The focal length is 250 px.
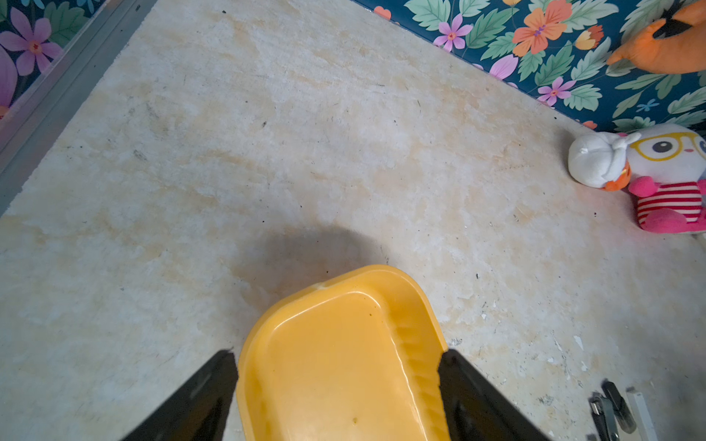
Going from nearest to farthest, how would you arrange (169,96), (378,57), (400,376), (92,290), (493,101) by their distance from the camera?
(92,290), (400,376), (169,96), (378,57), (493,101)

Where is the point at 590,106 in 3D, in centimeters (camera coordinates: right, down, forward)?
(49.6, -21.7, 49.3)

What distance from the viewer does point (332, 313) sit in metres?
0.25

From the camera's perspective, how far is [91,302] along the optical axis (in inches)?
7.97

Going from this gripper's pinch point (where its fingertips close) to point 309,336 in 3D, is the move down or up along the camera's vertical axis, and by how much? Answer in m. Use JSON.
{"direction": "down", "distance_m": 0.054}

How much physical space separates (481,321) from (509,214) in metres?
0.17

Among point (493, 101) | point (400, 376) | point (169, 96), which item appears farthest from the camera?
point (493, 101)

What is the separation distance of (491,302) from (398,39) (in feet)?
1.34

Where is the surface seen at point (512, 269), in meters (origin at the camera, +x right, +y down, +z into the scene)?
(0.235, 0.062, 0.340)

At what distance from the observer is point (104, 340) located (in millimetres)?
198

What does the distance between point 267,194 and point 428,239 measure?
20.3 centimetres

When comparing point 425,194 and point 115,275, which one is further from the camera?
point 425,194

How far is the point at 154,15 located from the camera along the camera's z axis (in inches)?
11.76

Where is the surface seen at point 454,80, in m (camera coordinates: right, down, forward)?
(0.194, -0.230, 0.429)

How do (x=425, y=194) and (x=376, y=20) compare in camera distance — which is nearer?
(x=425, y=194)

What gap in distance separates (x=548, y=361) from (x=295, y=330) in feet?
1.07

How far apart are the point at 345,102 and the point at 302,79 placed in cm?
6.4

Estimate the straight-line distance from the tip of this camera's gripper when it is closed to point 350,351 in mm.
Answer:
166

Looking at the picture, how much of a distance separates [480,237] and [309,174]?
0.807ft

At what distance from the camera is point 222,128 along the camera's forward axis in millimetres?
280

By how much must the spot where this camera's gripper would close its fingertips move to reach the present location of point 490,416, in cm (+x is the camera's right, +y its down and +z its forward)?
(3.9, -0.3, -3.1)

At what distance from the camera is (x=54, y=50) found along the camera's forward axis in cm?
28.7

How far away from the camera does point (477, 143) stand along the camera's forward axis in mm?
398

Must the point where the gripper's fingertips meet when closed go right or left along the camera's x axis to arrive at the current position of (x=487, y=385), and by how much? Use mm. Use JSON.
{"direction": "right", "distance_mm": 43}

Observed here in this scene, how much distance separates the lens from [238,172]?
27.0 cm

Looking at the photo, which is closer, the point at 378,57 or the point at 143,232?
the point at 143,232

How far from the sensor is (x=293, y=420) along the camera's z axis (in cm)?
21.6
